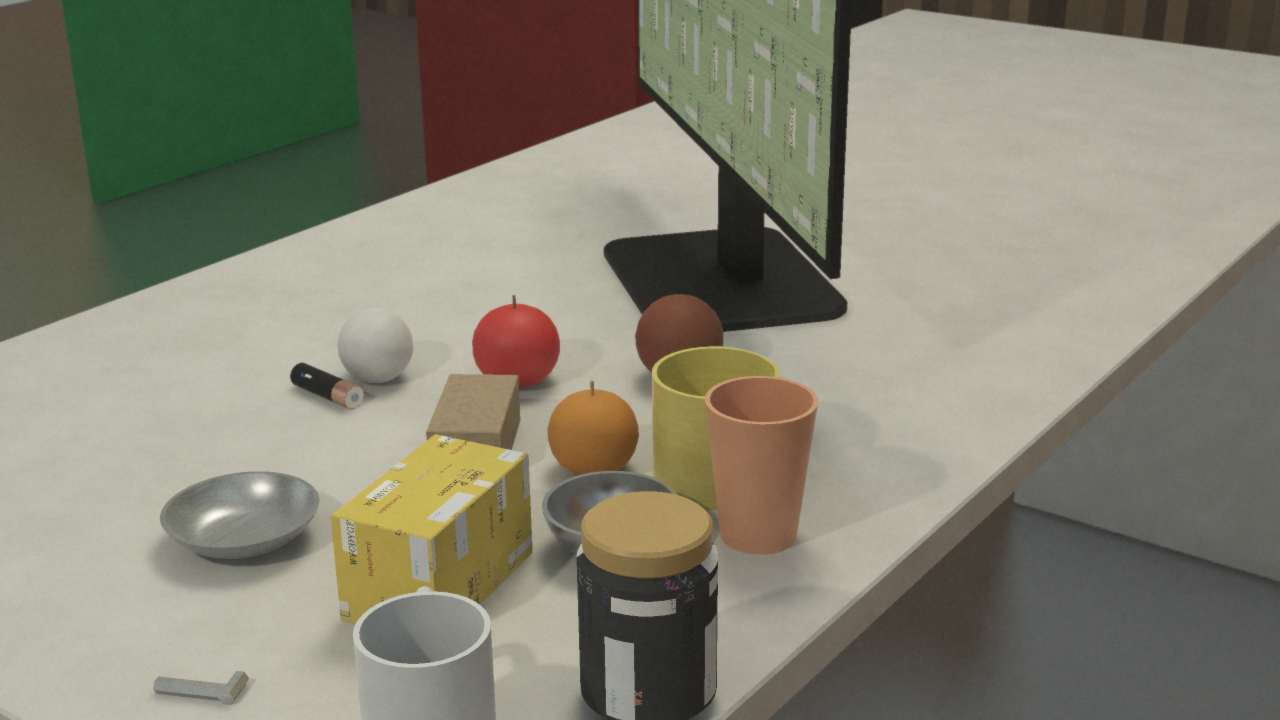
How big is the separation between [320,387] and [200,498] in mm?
181

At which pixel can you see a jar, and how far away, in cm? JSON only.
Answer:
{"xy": [647, 607], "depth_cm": 80.4}

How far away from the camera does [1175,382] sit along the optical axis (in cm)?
210.2

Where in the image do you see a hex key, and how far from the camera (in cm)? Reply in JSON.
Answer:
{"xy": [202, 688], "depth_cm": 86.5}

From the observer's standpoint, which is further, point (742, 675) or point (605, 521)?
point (742, 675)

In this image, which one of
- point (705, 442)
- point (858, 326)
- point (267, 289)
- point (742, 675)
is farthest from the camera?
point (267, 289)

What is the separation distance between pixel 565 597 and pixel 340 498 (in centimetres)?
19.7

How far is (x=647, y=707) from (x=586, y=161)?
1.012 m

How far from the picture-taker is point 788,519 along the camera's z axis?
994 mm

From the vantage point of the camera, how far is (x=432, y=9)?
9.033 ft

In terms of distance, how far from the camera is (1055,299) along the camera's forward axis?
138.0 cm

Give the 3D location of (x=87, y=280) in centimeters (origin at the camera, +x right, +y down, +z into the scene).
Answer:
(-107.4, -15.5, 316.2)

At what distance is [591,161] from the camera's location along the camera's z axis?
1759 mm

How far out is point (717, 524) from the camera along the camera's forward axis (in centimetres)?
103.5

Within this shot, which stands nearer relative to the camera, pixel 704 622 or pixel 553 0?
pixel 704 622

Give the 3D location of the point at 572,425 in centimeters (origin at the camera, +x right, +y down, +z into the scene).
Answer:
(-4.4, 4.3, 106.6)

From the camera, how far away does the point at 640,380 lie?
123.7 cm

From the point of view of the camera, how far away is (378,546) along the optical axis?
902 millimetres

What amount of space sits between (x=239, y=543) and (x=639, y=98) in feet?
5.449
